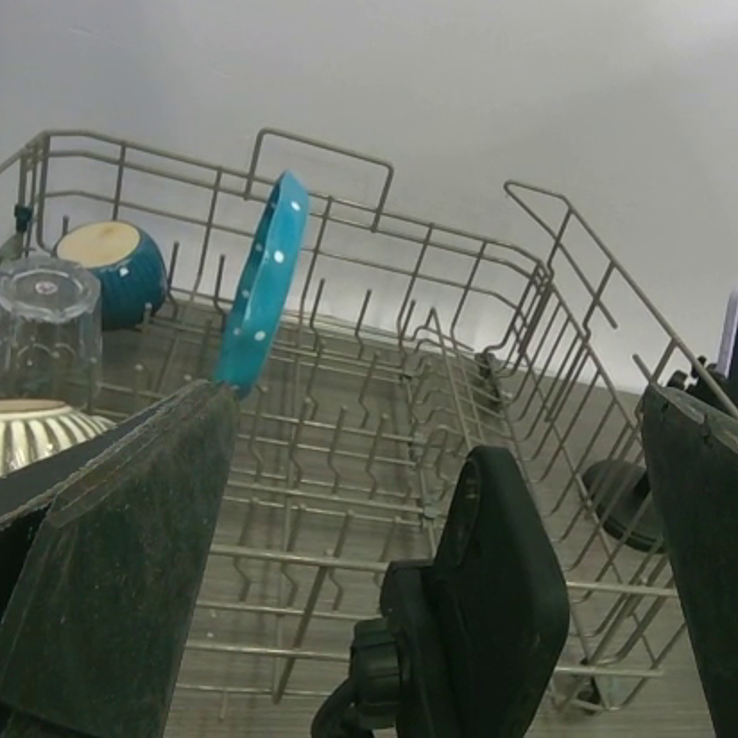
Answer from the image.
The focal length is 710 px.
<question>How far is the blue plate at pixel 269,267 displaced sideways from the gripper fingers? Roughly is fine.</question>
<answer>left: 0.12 meters</answer>
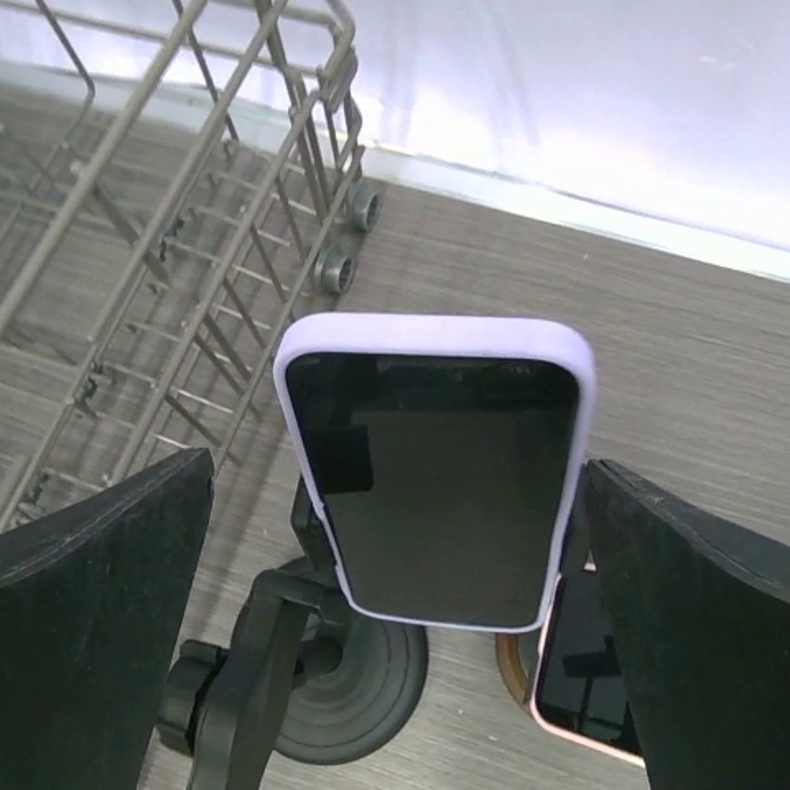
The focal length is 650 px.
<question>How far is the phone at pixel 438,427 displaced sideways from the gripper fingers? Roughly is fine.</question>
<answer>right: 0.01 meters</answer>
